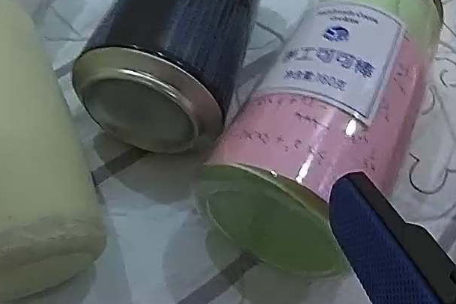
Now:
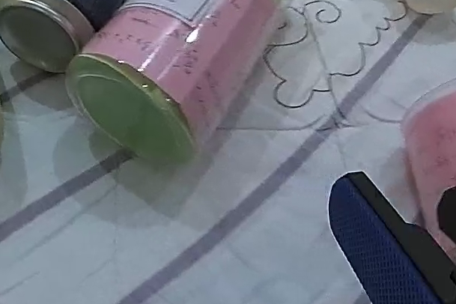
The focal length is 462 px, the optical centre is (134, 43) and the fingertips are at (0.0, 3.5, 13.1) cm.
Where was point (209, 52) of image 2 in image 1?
[383, 155]
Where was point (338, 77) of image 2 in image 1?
out of view
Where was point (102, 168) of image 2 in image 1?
[225, 279]
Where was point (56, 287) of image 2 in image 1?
out of view
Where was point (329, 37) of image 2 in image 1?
out of view
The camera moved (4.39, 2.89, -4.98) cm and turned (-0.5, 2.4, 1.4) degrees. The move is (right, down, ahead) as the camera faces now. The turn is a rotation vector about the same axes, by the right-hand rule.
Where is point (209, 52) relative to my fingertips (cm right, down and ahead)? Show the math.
Same point in image 1: (383, 155)
Lens distortion: too large to triangulate
Depth by eye ≈ 17.9 cm
Right of the camera = (x - centre x) × depth / focal length = (209 - 134) × 17.9 / 462 = 2.9 cm
Down from the camera = (y - centre y) × depth / focal length = (52 - 43) × 17.9 / 462 = 0.3 cm
From the fingertips = (right, down, depth) - fingertips = (2.9, 0.3, 17.9) - (0.0, 3.5, 13.1) = (2.9, -3.2, 4.8) cm
Is that point where the fingertips would close? no
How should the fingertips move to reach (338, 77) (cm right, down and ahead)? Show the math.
Same point in image 1: out of view, so can't triangulate
Depth by eye ≈ 22.9 cm
Right of the camera ≈ 10.9 cm
Down from the camera ≈ 1.8 cm
From the fingertips = (right, down, depth) - fingertips = (10.9, 1.8, 22.9) - (0.0, 3.5, 13.1) = (10.9, -1.7, 9.8) cm
Is that point where the fingertips would close? no
